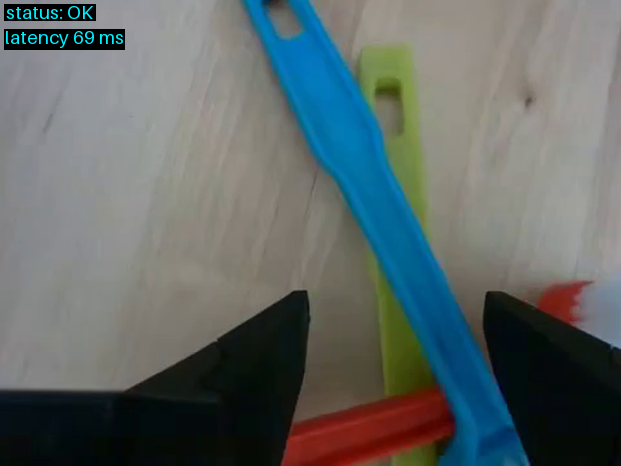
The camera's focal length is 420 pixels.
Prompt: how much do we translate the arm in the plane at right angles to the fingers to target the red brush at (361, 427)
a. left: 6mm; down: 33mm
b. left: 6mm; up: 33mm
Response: a. left: 6mm; down: 33mm

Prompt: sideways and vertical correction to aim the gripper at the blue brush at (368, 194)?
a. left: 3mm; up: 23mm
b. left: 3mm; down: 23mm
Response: a. left: 3mm; up: 23mm

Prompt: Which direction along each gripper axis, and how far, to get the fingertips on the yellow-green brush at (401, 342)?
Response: right: 7mm; down: 19mm; forward: 13mm

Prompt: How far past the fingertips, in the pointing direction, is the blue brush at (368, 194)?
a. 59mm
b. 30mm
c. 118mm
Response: b. 30mm

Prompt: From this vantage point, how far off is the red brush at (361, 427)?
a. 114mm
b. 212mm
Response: a. 114mm

